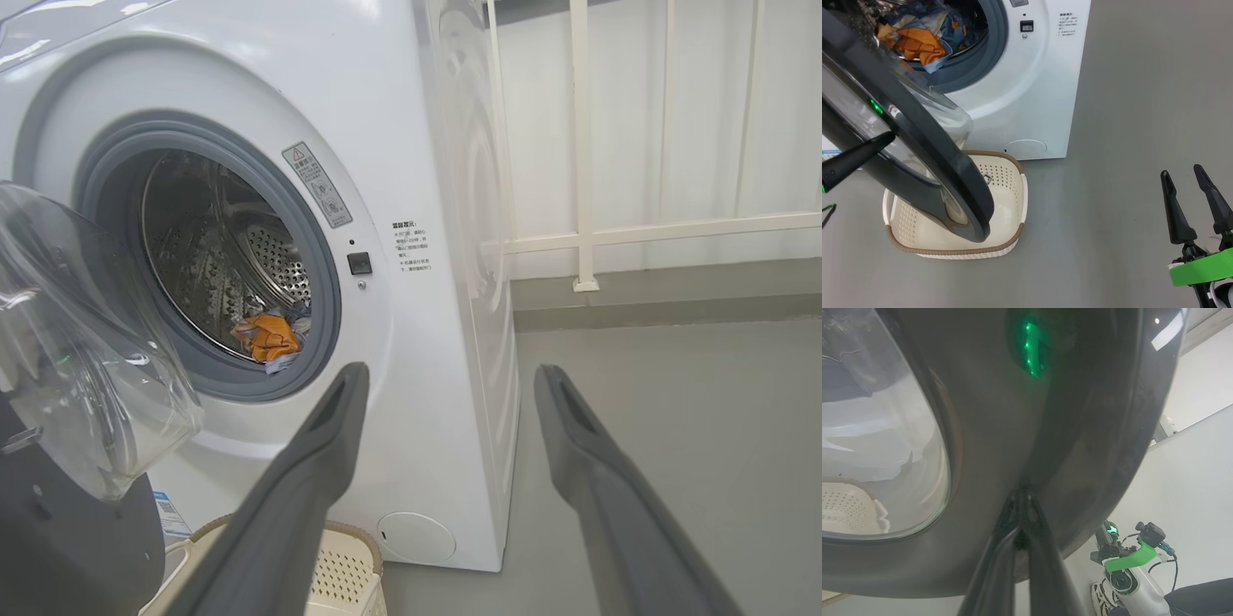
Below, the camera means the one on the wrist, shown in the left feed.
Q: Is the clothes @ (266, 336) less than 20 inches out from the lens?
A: no
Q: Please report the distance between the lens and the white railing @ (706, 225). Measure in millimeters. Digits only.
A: 1106
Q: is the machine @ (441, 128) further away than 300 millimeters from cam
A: yes
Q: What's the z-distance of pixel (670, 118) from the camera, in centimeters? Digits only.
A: 110.7
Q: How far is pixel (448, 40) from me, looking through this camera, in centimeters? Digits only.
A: 40.9
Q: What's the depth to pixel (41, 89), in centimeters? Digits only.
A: 43.8
